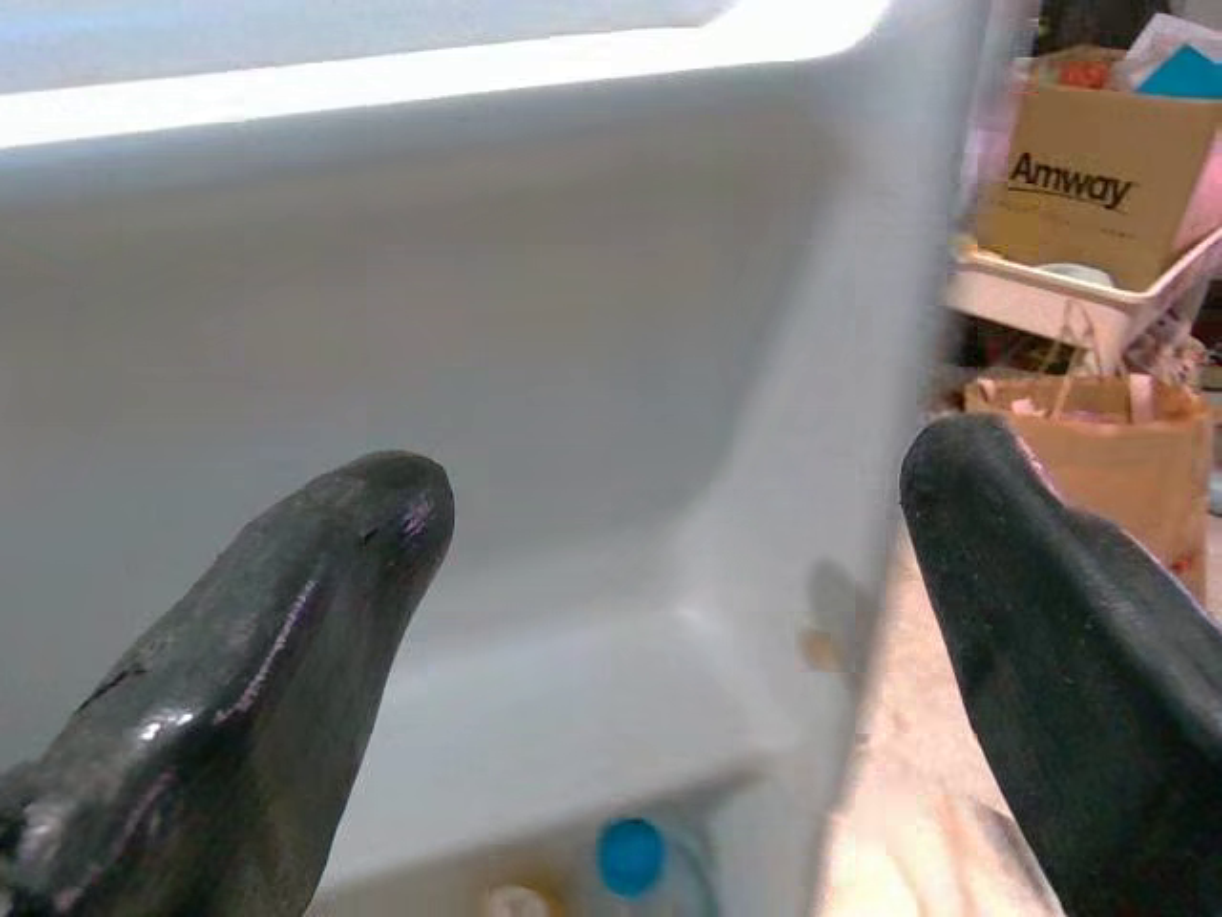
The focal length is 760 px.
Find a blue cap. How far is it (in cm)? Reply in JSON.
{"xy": [632, 856], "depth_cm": 35.9}
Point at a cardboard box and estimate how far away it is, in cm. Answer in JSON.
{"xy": [1106, 182], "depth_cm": 115.4}
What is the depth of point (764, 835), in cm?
31.4
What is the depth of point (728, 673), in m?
0.27
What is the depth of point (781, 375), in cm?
20.5
